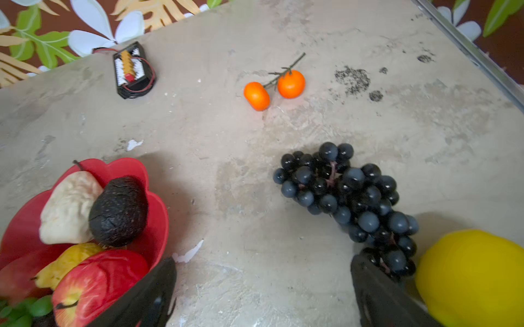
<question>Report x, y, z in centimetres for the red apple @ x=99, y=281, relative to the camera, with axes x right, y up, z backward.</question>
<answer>(-15.6, -10.7, -17.7)</answer>
